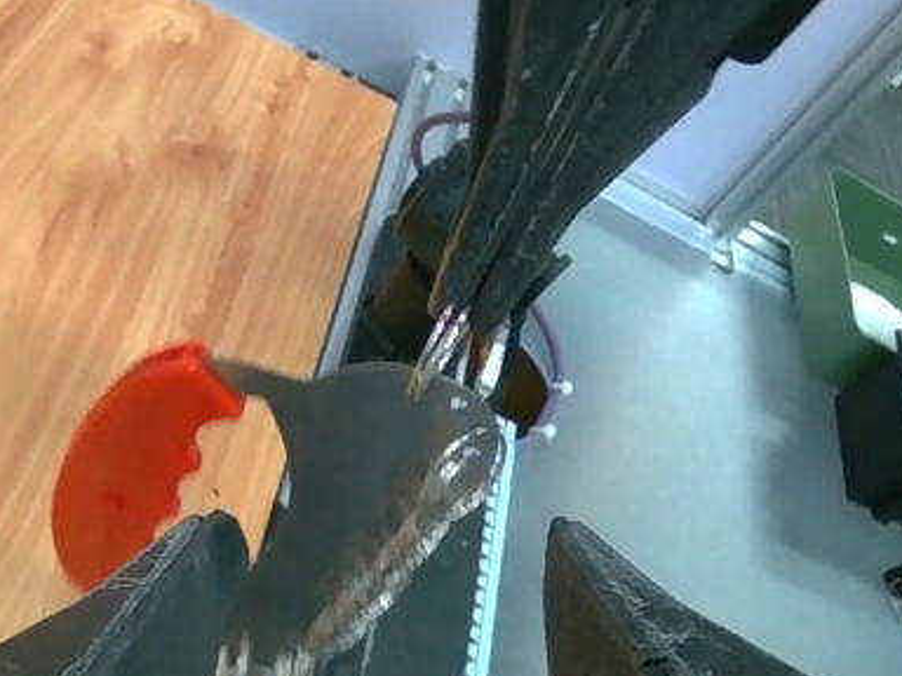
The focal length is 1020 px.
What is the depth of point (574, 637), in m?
0.125
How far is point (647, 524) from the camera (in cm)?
63.9
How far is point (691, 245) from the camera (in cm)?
85.3
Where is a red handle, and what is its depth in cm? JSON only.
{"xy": [132, 451], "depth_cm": 22.0}
